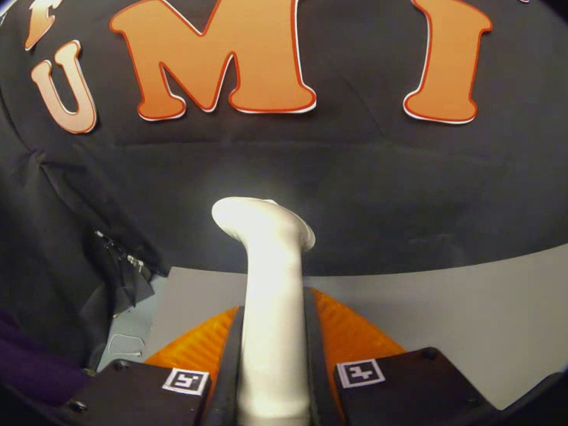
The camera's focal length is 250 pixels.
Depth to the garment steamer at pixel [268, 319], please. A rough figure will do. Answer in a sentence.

The depth is 10 centimeters.

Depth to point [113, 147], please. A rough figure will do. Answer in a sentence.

The depth is 50 centimeters.

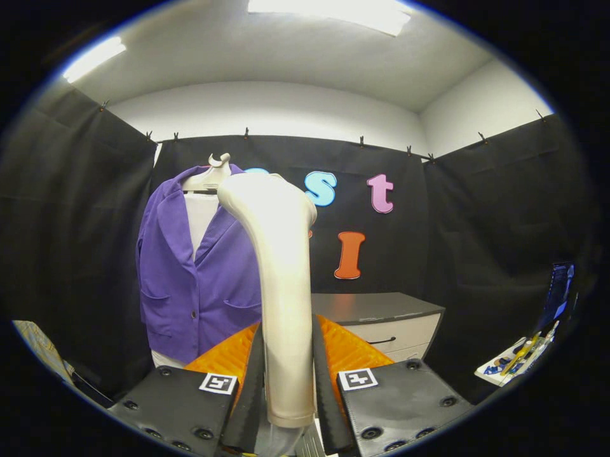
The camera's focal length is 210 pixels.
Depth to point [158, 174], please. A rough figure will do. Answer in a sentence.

The depth is 120 centimeters.

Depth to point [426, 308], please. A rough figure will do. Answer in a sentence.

The depth is 61 centimeters.

